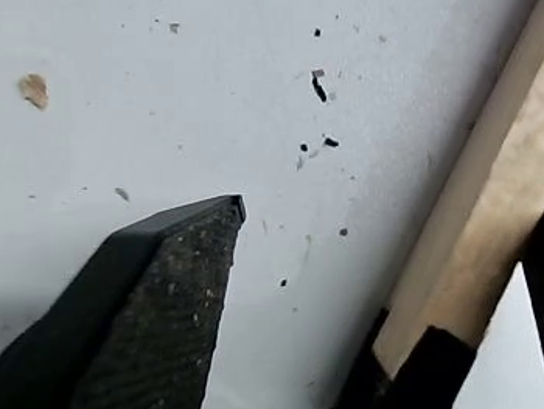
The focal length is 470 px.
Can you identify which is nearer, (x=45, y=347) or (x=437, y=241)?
(x=45, y=347)

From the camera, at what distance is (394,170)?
0.111 m

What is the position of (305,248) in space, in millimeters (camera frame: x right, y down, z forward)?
(8, 10, 112)

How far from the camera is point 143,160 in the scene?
0.116m

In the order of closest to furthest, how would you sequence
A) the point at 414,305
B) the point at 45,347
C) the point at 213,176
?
the point at 45,347 → the point at 414,305 → the point at 213,176

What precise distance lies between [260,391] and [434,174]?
6.4cm

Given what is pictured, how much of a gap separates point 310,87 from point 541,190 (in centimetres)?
5.9

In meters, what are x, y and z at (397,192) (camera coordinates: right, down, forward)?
(0.030, -0.003, 0.111)

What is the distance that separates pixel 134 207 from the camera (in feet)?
0.377

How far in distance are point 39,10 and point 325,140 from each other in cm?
7.2

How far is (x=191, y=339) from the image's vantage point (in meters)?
0.083

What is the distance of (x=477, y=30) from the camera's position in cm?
11.1

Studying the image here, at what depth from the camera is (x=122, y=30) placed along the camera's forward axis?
0.118 metres

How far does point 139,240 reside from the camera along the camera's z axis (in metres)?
0.075

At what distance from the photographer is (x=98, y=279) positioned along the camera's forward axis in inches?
2.76

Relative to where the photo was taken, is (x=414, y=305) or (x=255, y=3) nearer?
(x=414, y=305)

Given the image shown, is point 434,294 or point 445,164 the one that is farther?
point 445,164

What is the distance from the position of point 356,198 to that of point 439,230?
2.2 cm

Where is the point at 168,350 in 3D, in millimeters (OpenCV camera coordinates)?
(-15, 22, 76)

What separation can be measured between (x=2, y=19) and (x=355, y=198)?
0.091m

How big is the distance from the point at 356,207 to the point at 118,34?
6.9 centimetres

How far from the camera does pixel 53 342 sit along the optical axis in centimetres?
6.4

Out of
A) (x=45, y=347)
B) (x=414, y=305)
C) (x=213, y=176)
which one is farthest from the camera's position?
(x=213, y=176)
